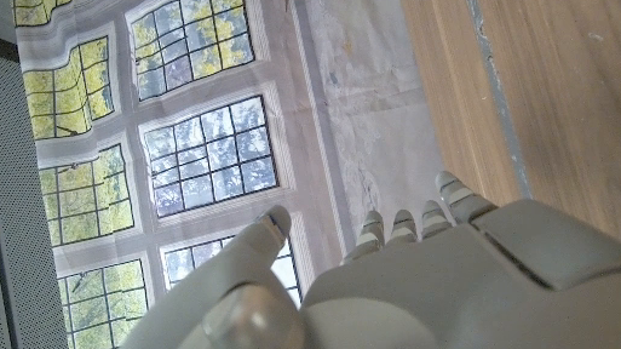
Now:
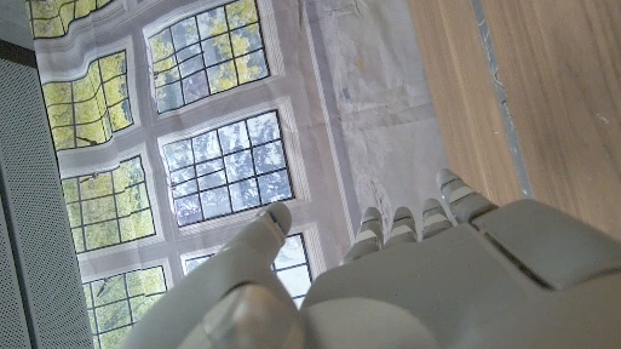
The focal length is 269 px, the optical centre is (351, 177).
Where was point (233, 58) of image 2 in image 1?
[217, 43]
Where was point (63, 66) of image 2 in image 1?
[45, 54]
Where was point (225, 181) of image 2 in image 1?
[208, 169]
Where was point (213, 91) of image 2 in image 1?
[196, 76]
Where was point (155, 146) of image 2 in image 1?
[136, 133]
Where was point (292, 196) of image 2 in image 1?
[276, 185]
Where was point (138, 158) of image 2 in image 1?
[118, 146]
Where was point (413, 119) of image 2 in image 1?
[402, 104]
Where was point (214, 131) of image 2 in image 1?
[197, 118]
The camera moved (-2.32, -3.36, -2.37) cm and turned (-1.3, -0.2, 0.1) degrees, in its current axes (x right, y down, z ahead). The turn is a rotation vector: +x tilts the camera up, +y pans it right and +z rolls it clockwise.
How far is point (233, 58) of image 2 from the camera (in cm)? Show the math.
In image 1: (217, 43)
Lens distortion: small, but non-square pixels can throw off triangulation
Depth: about 56.9 cm
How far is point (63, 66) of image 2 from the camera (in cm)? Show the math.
In image 1: (45, 54)
Lens distortion: small, but non-square pixels can throw off triangulation
Depth: about 69.1 cm
